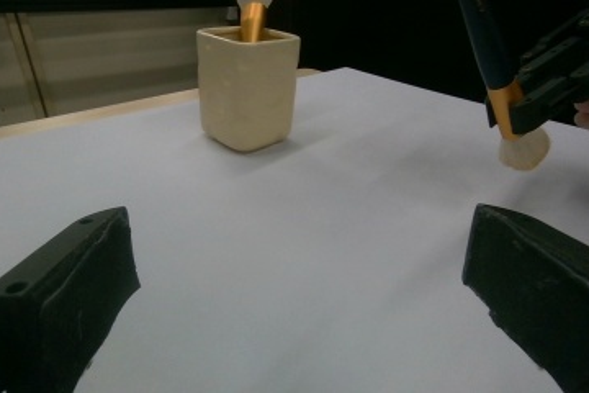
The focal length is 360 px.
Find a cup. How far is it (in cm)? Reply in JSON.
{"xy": [247, 69], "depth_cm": 31.5}
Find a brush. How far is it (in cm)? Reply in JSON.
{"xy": [524, 149], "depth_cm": 25.4}
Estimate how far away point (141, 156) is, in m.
0.353
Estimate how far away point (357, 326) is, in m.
0.200
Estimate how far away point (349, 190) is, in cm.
32.1
